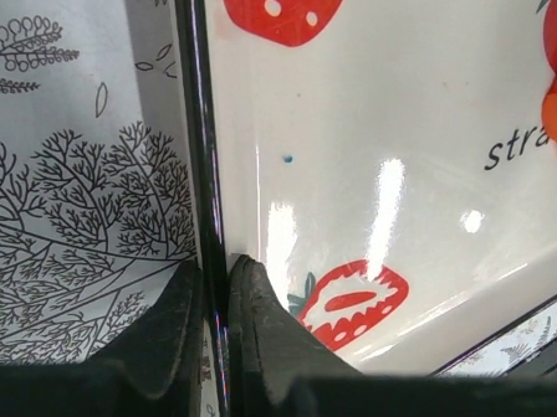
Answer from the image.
Of pixel (71, 215) and pixel (18, 372), the one with the larger depth is pixel (71, 215).
Seen from the camera, of pixel (246, 109) and pixel (382, 267) the further one is pixel (382, 267).
Of pixel (463, 116) and pixel (23, 336), the one farther from the camera is pixel (463, 116).
The estimated distance from pixel (246, 109) to pixel (382, 267) is 9.5 cm.
The photo places pixel (437, 144) at a depth of 18.3 cm.
A straight line from pixel (23, 336) to pixel (71, 215) would be 3.6 cm long.
